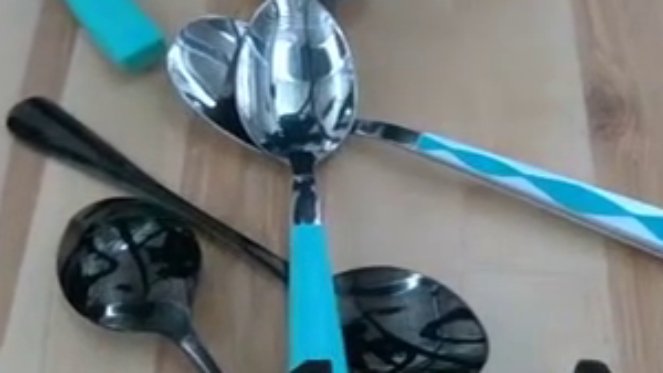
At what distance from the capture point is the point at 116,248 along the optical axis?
20.6 cm

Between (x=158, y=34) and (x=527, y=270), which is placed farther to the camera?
(x=158, y=34)

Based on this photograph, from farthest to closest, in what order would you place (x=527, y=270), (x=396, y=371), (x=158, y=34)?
(x=158, y=34), (x=527, y=270), (x=396, y=371)

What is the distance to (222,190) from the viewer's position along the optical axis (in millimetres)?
229

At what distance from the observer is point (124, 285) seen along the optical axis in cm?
19.9

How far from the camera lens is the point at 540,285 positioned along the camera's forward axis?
21.0 cm

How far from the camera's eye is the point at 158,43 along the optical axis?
9.72 inches

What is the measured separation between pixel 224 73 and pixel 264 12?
0.91 inches

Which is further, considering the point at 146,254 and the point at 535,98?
the point at 535,98

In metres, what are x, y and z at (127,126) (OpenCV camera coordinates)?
(-0.066, -0.019, 0.242)

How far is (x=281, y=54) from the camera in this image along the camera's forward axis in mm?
224

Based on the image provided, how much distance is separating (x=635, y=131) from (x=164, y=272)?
6.28 inches

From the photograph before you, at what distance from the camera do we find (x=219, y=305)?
0.209 meters

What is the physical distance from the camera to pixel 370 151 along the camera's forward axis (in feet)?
0.777

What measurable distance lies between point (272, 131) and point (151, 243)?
50 millimetres

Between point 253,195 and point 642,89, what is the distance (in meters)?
0.139

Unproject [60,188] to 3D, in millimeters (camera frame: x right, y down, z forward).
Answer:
(-84, 1, 231)

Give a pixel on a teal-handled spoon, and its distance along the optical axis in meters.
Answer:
(303, 113), 0.222 meters
